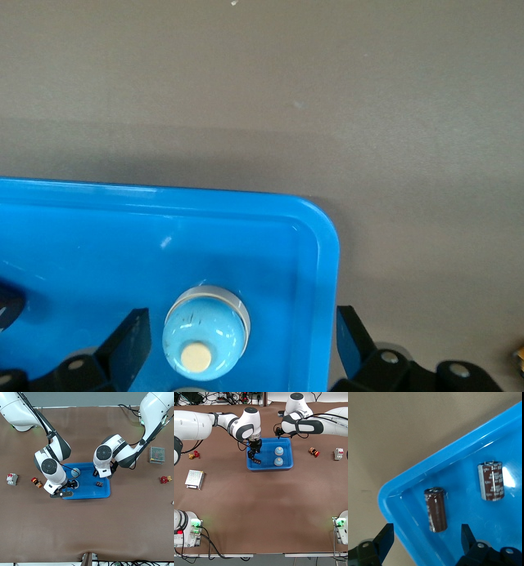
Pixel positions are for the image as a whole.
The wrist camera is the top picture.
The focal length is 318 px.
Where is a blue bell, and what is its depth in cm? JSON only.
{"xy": [203, 334], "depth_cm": 21.2}
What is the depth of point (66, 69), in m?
0.23
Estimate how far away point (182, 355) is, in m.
0.21
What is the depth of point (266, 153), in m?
0.23
